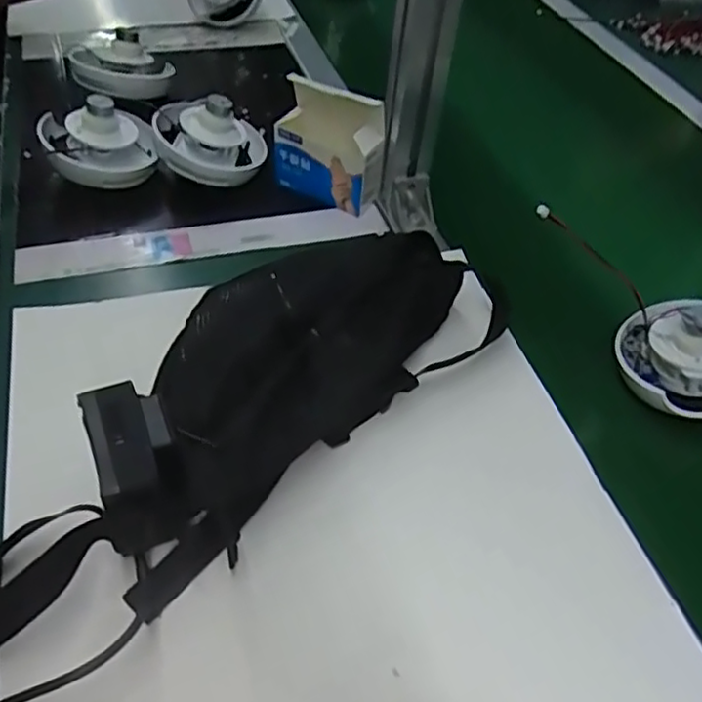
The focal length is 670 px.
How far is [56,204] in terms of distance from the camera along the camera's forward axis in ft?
2.317

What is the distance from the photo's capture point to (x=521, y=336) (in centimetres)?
113.7

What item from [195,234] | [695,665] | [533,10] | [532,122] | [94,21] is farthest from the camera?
[532,122]

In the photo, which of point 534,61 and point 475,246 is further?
point 475,246

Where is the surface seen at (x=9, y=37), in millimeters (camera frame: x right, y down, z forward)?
(-416, -382, 814)

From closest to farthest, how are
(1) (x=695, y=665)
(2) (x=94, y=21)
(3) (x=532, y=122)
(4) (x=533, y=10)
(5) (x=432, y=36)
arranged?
1. (1) (x=695, y=665)
2. (5) (x=432, y=36)
3. (2) (x=94, y=21)
4. (4) (x=533, y=10)
5. (3) (x=532, y=122)

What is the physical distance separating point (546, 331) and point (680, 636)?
768mm

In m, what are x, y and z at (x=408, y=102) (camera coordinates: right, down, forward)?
(0.047, -0.205, 0.552)

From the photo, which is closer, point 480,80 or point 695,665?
point 695,665

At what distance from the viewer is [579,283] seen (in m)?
1.091

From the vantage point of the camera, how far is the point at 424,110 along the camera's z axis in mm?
557

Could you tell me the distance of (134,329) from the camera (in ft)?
1.781

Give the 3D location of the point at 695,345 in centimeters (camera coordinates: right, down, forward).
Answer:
(24.4, -0.4, 47.8)

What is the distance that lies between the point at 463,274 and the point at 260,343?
17.0 cm

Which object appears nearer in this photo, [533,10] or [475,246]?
[533,10]

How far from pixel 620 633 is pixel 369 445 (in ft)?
0.610

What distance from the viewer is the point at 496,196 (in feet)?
3.773

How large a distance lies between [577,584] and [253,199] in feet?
1.385

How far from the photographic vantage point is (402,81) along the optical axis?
0.539 m

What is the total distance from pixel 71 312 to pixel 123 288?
44 millimetres

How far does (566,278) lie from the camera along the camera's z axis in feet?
3.594

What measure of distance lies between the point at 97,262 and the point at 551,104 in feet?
2.568

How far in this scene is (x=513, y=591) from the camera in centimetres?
41.0
